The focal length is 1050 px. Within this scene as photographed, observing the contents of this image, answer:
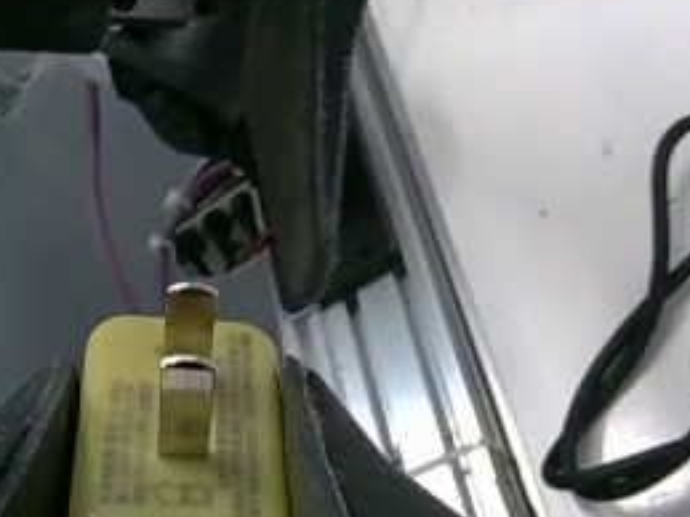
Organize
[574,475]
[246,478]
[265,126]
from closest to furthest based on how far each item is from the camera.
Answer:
[246,478], [265,126], [574,475]

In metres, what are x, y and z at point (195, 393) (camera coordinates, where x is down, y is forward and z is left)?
(0.016, 0.125, 0.018)

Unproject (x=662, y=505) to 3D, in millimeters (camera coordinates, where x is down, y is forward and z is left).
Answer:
(93, 410, -118)

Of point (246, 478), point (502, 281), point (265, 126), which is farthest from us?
point (502, 281)

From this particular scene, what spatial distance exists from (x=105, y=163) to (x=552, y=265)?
1.166 feet

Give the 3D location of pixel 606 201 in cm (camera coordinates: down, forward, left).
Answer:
(-2.6, 48.3, -11.5)

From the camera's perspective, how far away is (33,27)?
0.23 m

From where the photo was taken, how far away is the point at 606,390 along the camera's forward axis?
43.8 cm

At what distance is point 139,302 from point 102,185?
116 mm

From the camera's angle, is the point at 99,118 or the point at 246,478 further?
the point at 99,118

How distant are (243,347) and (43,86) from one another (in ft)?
2.37

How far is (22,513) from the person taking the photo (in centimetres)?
10.6

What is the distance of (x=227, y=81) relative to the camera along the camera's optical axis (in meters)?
0.49

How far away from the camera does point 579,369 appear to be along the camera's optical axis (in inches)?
17.88

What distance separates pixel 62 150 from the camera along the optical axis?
0.76 meters

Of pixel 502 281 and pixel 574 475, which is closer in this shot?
pixel 574 475

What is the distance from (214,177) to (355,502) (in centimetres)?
54.2

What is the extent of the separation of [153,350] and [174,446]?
19mm

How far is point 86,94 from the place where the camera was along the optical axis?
76.5 centimetres

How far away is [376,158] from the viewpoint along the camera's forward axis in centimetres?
56.7

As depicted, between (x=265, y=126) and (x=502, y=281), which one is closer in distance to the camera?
(x=265, y=126)

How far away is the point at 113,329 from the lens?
14.4cm

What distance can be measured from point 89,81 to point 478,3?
326 millimetres
